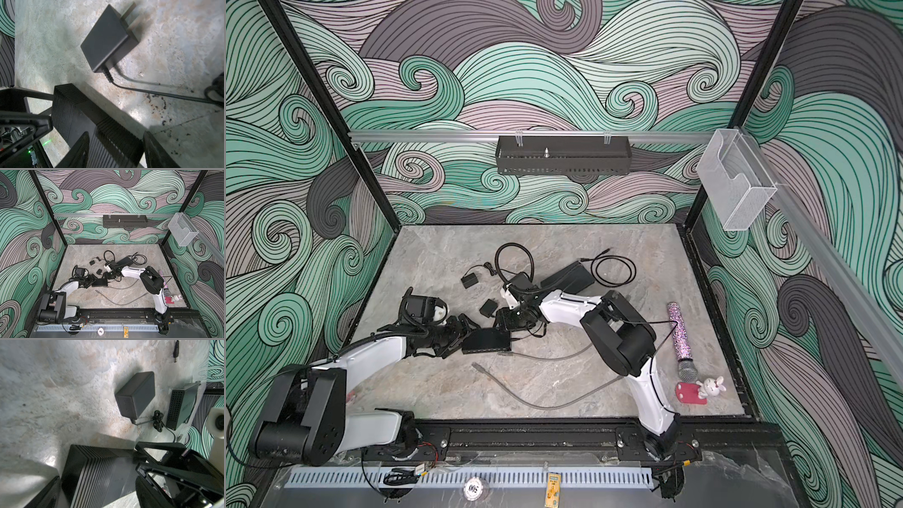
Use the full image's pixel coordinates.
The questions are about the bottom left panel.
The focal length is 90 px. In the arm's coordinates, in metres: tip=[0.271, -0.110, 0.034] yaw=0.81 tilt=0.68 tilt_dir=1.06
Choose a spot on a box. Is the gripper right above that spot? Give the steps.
Box: pixel (93, 456)
Where the gripper would land: (97, 480)
Error right in the image ≈ -0.002 m
Error up in the image ≈ 0.026 m
Image right, in the arm's axes = (cos(yaw), sin(yaw)) = (cos(0.81), sin(0.81)) = (0.689, 0.724)
Image up, in the arm's axes = (-sin(yaw), cos(yaw)) = (-0.724, 0.689)
Move = error right × image right + error up × image up = -0.002 × (0.689, 0.724) + 0.026 × (-0.724, 0.689) = (-0.020, 0.016) m
Target = tip + move = (0.271, -0.110) + (-0.020, 0.016) = (0.251, -0.094) m
Distance to move = √((-0.020)² + 0.016²) = 0.026 m
Lined up (within 0.02 m)? 0.026 ≥ 0.02, so no
